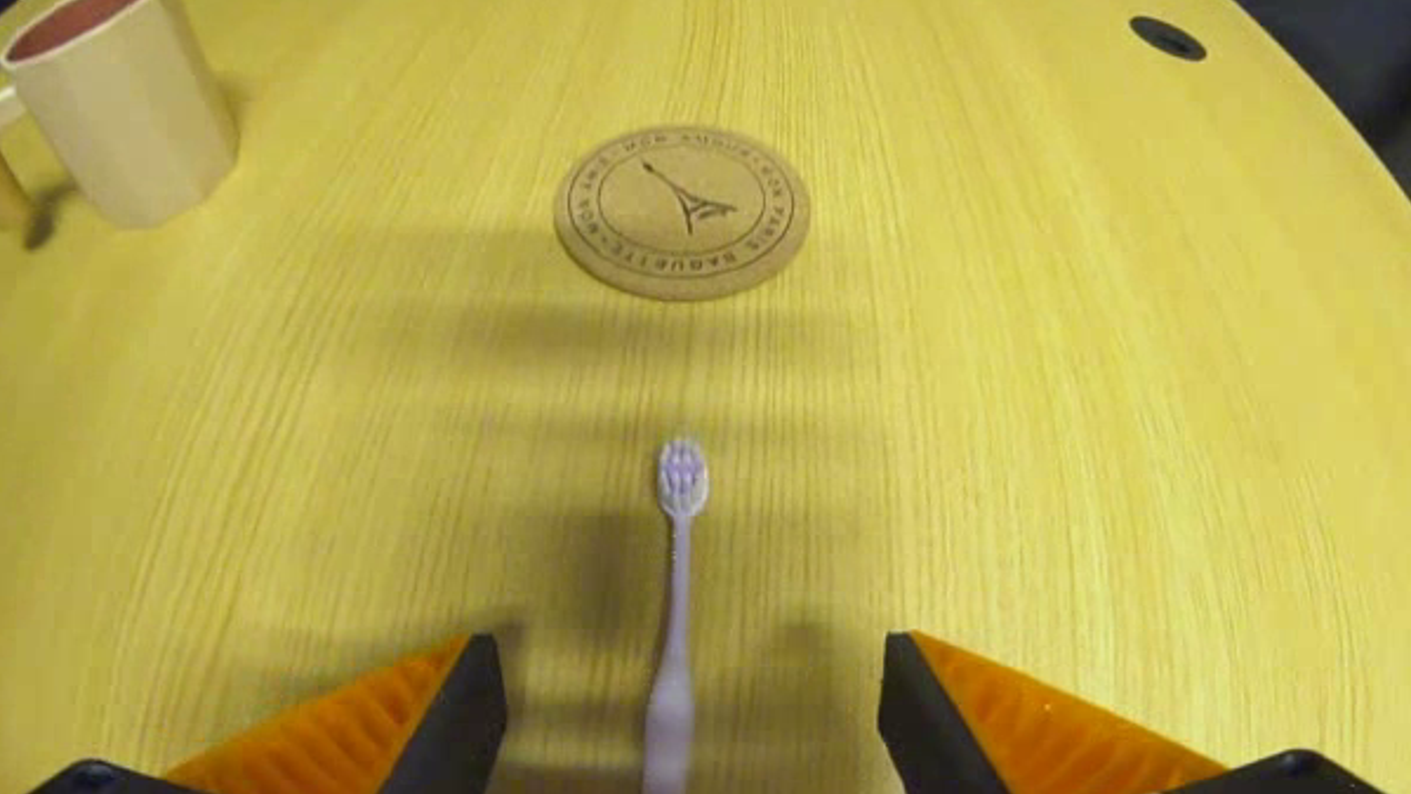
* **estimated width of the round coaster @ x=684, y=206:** 0.09 metres
